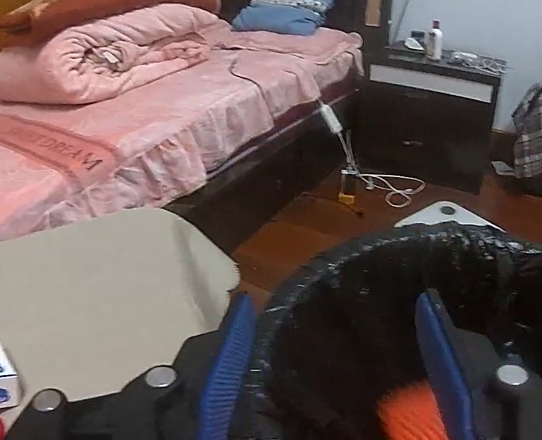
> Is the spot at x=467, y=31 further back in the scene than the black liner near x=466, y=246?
yes
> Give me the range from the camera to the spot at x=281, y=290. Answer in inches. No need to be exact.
12 inches
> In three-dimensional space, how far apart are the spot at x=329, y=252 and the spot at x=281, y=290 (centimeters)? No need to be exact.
6 centimeters
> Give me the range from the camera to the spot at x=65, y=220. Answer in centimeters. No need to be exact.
71 centimeters
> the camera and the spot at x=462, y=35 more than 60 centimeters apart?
yes
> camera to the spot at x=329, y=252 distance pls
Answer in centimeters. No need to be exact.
33 centimeters
